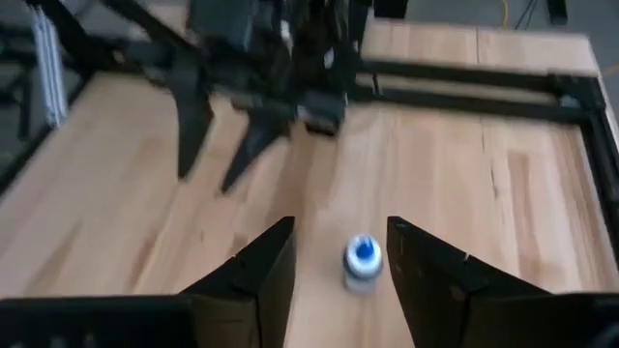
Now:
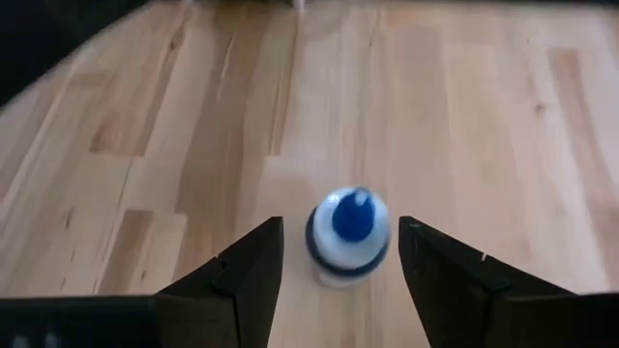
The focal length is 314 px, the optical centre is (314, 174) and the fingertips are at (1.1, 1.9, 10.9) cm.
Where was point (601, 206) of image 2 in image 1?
[528, 259]
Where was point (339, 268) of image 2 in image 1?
[357, 272]
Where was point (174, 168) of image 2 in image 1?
[262, 212]
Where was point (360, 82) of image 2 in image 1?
[379, 165]
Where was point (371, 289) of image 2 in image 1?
[376, 295]
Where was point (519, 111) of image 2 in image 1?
[482, 193]
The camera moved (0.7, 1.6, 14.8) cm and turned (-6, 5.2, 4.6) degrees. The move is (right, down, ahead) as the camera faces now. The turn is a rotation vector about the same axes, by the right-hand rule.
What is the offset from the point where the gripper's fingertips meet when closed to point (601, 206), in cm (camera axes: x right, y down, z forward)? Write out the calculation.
Same point in image 1: (528, 259)
Lens distortion: small
Without the rotation = (528, 259) rotated by (6, -5.2, -4.6) degrees = (489, 206)
Disparity in x = 489 - 601 = -112 px
Pixels from centre = 489 - 314 = 175 px
Depth = (focal length × move right - pixels from centre × move ahead) / disparity = (314 × 0.7 - 175 × 14.8) / (-112) = (219.8 - 2590) / (-112) = -2370.2 / (-112) = 21.2 cm
Right of the camera ≈ 19.6 cm
Down from the camera ≈ 2.2 cm
Offset = (right, down, depth) - fingertips = (19.6, 2.2, 21.2) - (1.1, 1.9, 10.9) = (18.5, 0.3, 10.3) cm
Would closing now pinch that exact spot? no
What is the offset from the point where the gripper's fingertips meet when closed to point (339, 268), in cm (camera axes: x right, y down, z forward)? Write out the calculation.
Same point in image 1: (357, 272)
Lens distortion: small
Without the rotation = (357, 272) rotated by (6, -5.2, -4.6) degrees = (334, 234)
Disparity in y = 234 - 268 = -34 px
Pixels from centre = 234 - 174 = 60 px
Depth = (focal length × move down - pixels from centre × move ahead) / disparity = (314 × 1.6 - 60 × 14.8) / (-34) = (502.4 - 888) / (-34) = -385.6 / (-34) = 11.3 cm
Right of the camera = (x - centre x) × depth / focal length = (339 - 314) × 11.3 / 314 = 0.9 cm
Down from the camera = (y - centre y) × depth / focal length = (268 - 174) × 11.3 / 314 = 3.4 cm
Offset = (right, down, depth) - fingertips = (0.9, 3.4, 11.3) - (1.1, 1.9, 10.9) = (-0.2, 1.5, 0.4) cm
Would closing now pinch that exact spot? maybe
